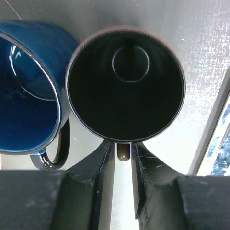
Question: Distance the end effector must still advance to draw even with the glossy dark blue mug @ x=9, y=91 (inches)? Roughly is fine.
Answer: 2in

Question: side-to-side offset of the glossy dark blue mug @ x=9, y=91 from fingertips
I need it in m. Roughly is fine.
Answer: left 0.11m

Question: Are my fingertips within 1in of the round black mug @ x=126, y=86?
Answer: no

